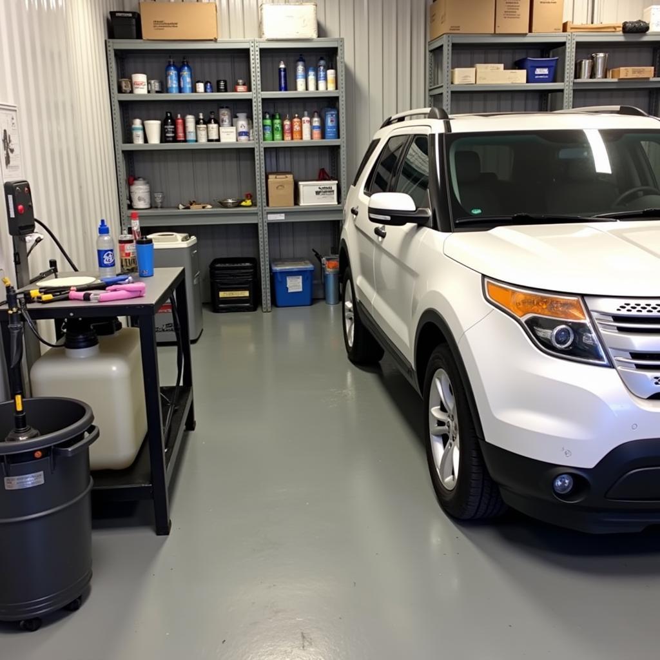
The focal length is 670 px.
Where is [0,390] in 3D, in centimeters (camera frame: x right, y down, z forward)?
(-140, 26, 285)

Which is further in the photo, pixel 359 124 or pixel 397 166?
pixel 359 124

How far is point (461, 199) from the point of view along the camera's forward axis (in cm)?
300

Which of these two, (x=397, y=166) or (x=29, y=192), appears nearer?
(x=29, y=192)

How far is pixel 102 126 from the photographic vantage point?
5.80m

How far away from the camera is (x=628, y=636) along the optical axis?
210 centimetres

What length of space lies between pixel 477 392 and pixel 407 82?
5.66 metres

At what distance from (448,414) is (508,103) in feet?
18.5

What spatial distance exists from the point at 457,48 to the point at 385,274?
175 inches

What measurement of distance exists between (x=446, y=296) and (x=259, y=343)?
10.7 ft

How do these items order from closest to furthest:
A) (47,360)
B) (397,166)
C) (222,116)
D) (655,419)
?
(655,419), (47,360), (397,166), (222,116)

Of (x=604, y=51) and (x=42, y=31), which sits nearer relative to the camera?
(x=42, y=31)

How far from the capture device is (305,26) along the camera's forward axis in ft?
21.0

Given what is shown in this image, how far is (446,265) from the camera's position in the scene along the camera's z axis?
8.68 ft

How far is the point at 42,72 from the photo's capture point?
12.6 ft

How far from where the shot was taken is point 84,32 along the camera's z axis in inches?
205

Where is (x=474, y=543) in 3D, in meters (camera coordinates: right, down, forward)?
(0.56, 0.83, 2.62)

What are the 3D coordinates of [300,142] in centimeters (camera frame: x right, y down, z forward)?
(-30, -186, 666)

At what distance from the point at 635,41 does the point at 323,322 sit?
4286 mm

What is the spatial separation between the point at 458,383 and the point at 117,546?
1.49 meters

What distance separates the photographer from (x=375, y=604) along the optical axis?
2289 mm

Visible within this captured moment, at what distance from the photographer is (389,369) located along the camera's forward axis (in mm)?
4801

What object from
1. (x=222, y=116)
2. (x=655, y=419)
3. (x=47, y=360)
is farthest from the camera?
(x=222, y=116)
